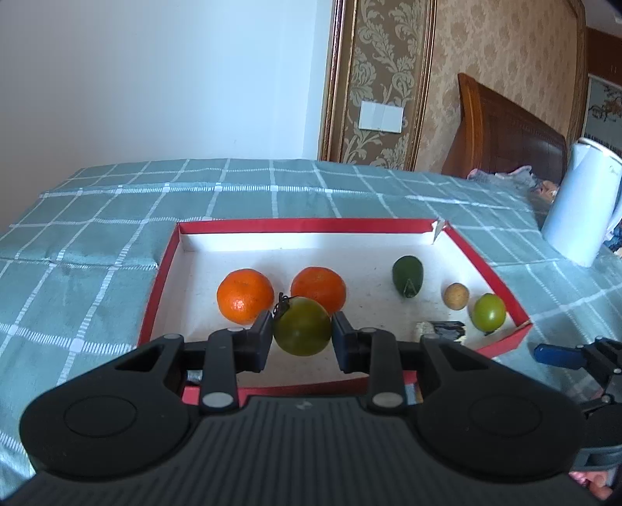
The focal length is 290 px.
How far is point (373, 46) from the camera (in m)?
0.687
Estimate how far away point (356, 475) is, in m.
0.038
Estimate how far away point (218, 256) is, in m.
0.289
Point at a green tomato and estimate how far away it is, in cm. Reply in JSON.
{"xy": [301, 322], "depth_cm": 14.4}
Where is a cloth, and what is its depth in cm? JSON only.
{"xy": [81, 259], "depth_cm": 25.7}
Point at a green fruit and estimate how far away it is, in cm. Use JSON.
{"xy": [407, 269], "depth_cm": 25.9}
